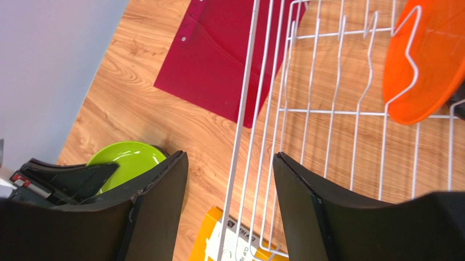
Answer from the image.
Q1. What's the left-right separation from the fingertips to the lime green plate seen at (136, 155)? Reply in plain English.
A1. 170 mm left.

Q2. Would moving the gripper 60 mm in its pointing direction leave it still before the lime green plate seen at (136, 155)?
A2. yes

